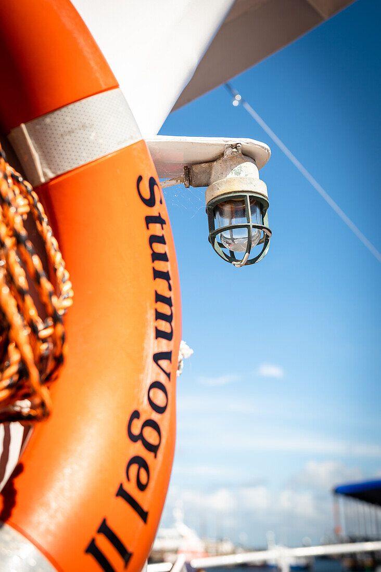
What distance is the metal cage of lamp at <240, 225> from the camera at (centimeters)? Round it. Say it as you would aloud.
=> one hundred sixty centimetres
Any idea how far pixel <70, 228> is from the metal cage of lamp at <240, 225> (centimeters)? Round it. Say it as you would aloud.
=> forty centimetres
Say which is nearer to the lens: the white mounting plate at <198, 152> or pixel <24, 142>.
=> pixel <24, 142>
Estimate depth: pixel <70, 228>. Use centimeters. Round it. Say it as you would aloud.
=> one hundred thirty-five centimetres
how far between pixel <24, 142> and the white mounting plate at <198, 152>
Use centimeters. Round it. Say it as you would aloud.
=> forty-three centimetres
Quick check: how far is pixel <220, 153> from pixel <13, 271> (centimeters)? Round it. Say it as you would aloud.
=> seventy-three centimetres
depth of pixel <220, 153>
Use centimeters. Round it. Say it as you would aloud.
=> one hundred sixty-six centimetres
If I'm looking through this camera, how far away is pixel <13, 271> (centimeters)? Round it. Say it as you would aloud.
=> one hundred four centimetres
